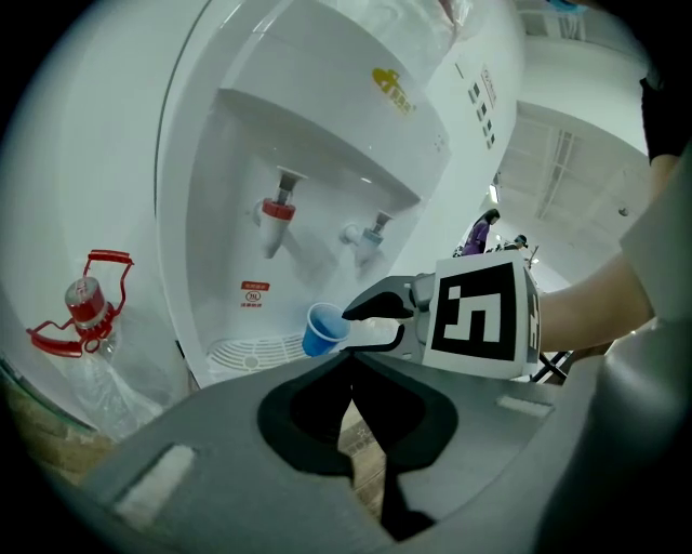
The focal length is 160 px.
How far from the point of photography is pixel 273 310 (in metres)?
0.226

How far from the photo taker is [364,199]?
0.193 metres

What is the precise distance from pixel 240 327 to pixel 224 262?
112 mm

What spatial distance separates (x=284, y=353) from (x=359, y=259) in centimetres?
19.6

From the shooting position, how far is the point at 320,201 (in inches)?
6.68

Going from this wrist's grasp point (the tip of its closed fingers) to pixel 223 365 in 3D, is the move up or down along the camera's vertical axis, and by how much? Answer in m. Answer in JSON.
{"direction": "down", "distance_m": 0.074}

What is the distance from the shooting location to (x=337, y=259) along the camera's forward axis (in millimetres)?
235

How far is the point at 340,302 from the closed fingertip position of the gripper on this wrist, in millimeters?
186

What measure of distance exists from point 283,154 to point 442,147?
196 mm

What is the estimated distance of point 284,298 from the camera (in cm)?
22.5

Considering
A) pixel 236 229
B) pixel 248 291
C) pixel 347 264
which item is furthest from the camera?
pixel 347 264

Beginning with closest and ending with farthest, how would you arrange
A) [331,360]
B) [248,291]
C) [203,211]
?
[331,360] < [203,211] < [248,291]

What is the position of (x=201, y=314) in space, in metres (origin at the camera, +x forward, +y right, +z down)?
(0.154, -0.175, 0.046)

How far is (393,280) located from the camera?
0.186 meters

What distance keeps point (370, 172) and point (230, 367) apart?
31.0 centimetres

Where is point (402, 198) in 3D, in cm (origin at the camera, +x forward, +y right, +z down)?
(20.2, 7.3, -10.5)

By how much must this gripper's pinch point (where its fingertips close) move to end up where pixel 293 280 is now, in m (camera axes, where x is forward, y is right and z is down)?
(0.106, -0.083, -0.047)

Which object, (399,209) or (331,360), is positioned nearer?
(331,360)

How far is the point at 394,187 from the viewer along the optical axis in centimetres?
18.2

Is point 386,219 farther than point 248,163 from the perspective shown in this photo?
Yes

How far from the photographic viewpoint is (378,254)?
257 millimetres

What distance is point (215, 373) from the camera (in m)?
0.191

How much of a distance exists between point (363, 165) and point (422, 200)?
0.352 ft

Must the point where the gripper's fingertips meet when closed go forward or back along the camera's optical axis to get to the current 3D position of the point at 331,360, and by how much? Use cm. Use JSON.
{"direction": "back", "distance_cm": 2.2}

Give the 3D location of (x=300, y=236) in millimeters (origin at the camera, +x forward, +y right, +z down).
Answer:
(184, -56, -46)

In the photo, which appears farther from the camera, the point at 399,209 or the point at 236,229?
the point at 399,209

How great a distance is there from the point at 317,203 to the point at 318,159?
0.047 meters
